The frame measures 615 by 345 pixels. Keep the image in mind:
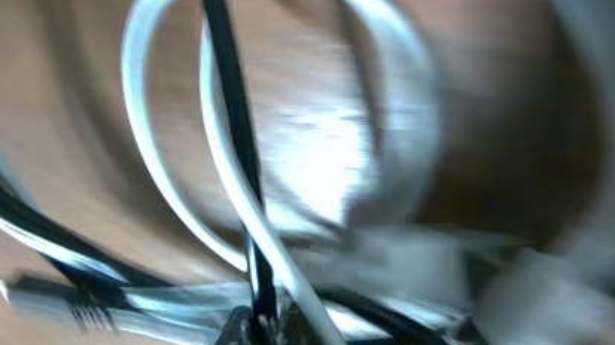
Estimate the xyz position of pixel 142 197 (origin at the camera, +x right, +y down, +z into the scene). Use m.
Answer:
(-0.047, 0.007, 0.132)

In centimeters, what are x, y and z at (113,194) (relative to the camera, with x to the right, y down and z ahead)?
(-5.7, 0.6, 13.7)

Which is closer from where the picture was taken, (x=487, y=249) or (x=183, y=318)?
(x=487, y=249)

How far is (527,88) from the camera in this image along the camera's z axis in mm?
85

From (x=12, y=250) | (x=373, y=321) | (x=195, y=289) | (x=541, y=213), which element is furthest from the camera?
(x=12, y=250)

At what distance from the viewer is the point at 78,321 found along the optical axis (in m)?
0.17

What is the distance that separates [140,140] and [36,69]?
0.04m

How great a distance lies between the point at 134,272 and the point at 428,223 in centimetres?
9.1

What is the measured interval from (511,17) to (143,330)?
133mm

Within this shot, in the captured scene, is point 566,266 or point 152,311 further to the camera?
point 152,311

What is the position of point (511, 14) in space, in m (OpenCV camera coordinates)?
(0.033, -0.026, 0.082)

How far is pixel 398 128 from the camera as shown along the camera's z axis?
96mm

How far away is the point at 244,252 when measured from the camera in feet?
0.40

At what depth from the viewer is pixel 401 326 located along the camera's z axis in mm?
108

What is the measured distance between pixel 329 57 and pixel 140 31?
0.164 ft

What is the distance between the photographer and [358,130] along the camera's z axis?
0.326ft

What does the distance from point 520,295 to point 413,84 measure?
45 millimetres

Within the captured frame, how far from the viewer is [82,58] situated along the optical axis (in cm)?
12.6

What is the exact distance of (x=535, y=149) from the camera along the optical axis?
0.285 ft

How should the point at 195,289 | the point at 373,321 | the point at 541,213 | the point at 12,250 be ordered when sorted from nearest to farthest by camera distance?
the point at 541,213 → the point at 373,321 → the point at 195,289 → the point at 12,250

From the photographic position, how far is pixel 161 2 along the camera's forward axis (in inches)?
4.33

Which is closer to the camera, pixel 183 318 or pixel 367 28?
pixel 367 28
